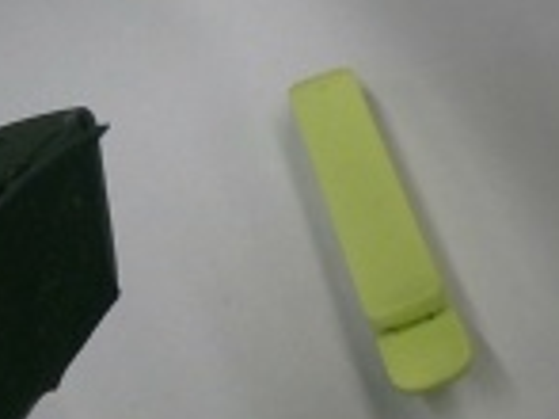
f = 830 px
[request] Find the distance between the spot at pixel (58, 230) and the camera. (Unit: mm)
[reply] ~85 millimetres
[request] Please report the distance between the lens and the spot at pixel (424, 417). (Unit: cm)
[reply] ~13.1 centimetres
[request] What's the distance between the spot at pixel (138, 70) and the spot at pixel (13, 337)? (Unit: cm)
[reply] ~11.1 centimetres
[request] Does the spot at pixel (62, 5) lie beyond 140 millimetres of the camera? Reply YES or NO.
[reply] YES
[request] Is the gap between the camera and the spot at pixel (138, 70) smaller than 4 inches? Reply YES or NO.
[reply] NO
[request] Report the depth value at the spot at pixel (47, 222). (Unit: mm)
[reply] ~83 millimetres
